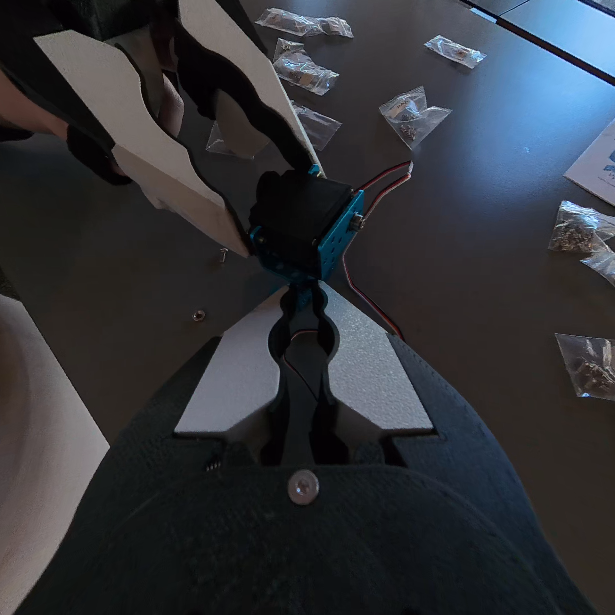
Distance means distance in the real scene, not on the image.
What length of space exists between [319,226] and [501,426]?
152mm

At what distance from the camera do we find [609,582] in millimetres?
124

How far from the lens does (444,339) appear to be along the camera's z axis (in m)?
0.166

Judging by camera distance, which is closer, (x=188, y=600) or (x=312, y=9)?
(x=188, y=600)

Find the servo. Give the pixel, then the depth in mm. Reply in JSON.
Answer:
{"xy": [296, 213], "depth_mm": 119}

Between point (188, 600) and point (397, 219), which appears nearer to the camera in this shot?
point (188, 600)

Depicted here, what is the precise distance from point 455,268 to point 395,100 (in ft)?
0.586

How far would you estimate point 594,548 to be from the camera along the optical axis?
0.128 metres

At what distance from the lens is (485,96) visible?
0.271 metres

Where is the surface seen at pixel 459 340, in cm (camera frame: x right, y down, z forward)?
(9.8, 2.1, 16.6)

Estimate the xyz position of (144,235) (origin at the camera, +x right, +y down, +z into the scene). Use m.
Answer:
(-0.112, -0.049, 0.178)

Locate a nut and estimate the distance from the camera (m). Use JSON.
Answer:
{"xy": [198, 314], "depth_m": 0.160}

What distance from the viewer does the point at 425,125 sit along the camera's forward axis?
227 mm

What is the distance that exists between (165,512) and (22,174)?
0.882 ft

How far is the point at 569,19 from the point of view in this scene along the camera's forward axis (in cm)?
35.5

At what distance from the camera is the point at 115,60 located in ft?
0.326

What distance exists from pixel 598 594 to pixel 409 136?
31.5 centimetres

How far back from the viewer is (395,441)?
6.2 centimetres

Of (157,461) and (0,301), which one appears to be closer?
(157,461)
